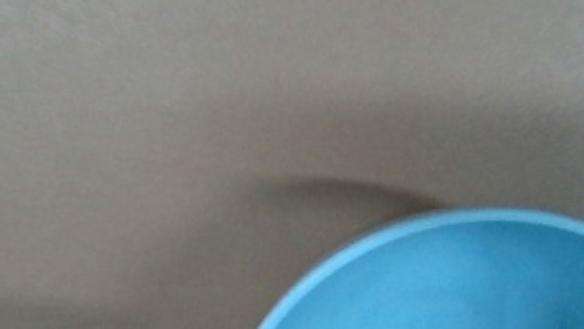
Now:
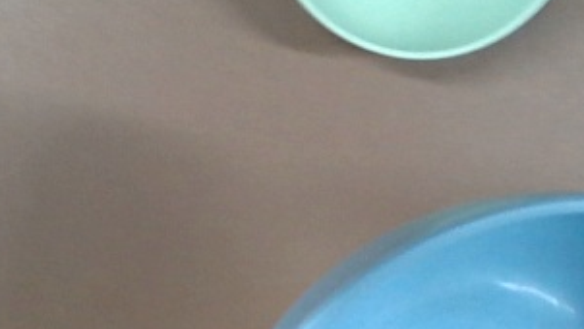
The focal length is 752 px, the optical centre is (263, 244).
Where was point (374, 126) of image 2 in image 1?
out of view
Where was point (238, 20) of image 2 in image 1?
out of view
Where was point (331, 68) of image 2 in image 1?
out of view
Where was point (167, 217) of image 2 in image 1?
out of view
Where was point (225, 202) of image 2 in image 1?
out of view
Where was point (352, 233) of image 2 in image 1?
out of view
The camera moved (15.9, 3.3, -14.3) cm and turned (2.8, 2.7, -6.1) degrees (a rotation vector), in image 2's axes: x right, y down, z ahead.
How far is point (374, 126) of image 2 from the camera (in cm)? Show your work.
Same point in image 1: out of view, so can't triangulate
Depth by eye ≈ 37.8 cm
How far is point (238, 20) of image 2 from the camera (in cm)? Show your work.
Same point in image 1: out of view, so can't triangulate
Depth by eye ≈ 36.7 cm
